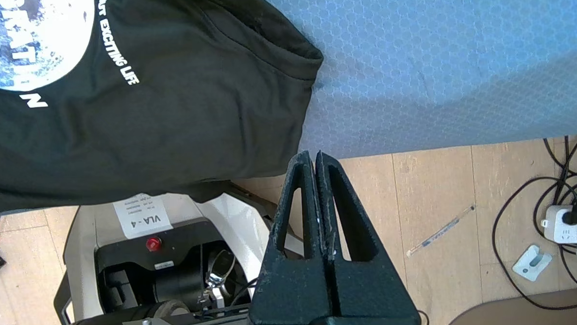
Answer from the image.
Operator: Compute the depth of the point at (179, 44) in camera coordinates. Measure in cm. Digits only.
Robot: 23.3
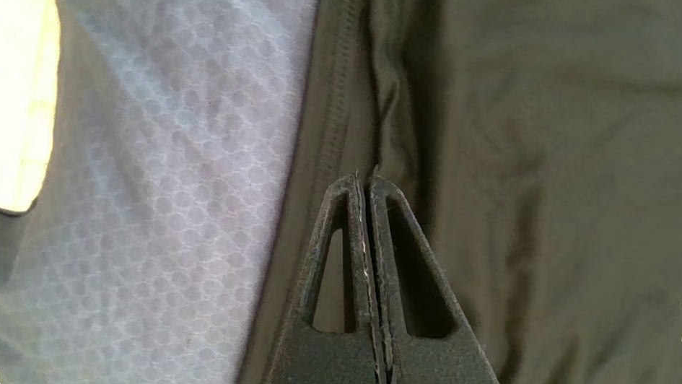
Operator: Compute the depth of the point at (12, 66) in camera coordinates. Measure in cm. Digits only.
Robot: 66.0
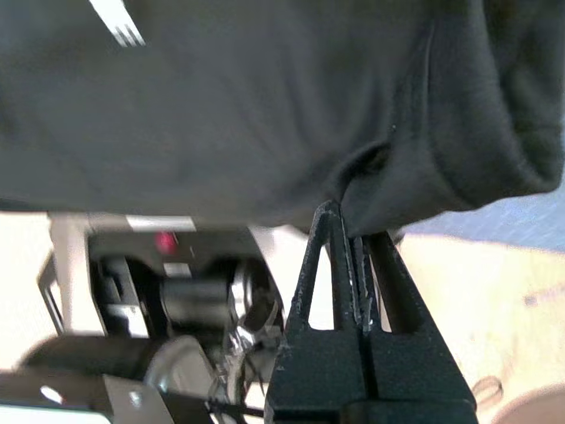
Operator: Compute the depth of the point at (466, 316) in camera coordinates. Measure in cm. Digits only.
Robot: 75.1
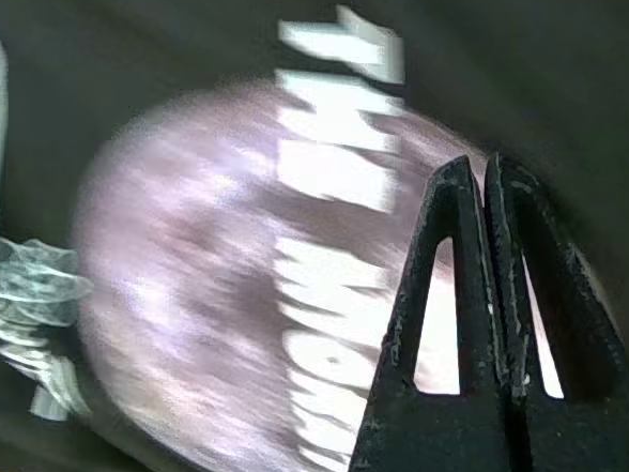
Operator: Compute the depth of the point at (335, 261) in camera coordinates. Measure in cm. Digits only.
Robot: 14.5
